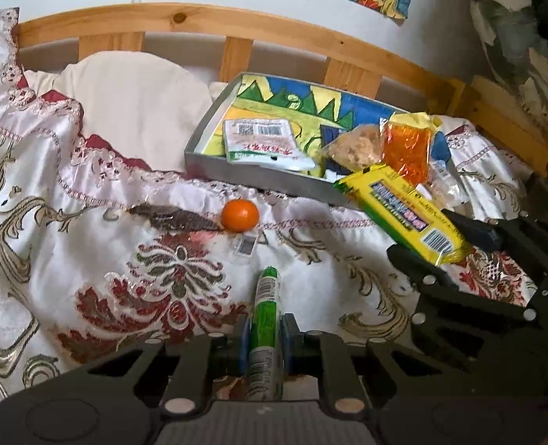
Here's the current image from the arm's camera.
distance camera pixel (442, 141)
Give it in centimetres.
The camera is 40.8 cm from pixel (442, 141).
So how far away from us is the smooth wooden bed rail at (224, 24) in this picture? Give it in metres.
Approximately 0.395 m.
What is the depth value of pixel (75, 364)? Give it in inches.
Around 5.1 in.
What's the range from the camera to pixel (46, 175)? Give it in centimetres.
Depth: 20.6 cm.
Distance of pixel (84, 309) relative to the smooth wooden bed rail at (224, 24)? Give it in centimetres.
My estimate is 45.7 cm.
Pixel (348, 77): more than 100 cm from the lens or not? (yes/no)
no
